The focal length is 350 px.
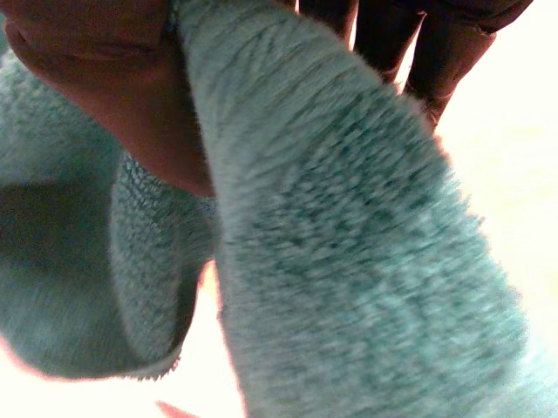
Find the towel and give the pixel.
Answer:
(349, 262)

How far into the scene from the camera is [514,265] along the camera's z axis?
52.2 centimetres

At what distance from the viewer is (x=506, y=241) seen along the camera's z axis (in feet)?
1.740
